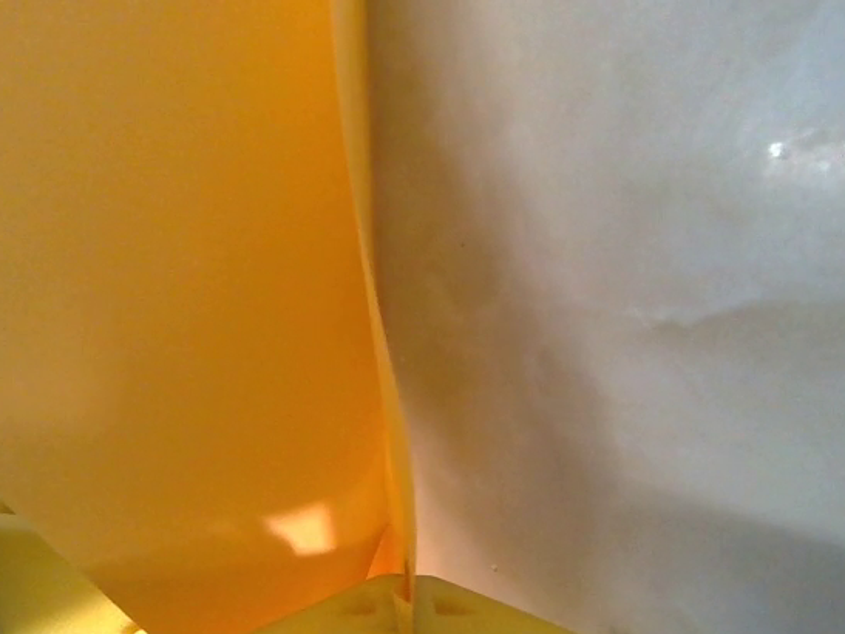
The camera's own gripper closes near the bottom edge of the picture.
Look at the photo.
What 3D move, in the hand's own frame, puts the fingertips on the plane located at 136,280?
left: 3.5 cm / up: 4.9 cm / forward: 0.9 cm
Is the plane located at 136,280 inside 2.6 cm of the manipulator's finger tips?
no
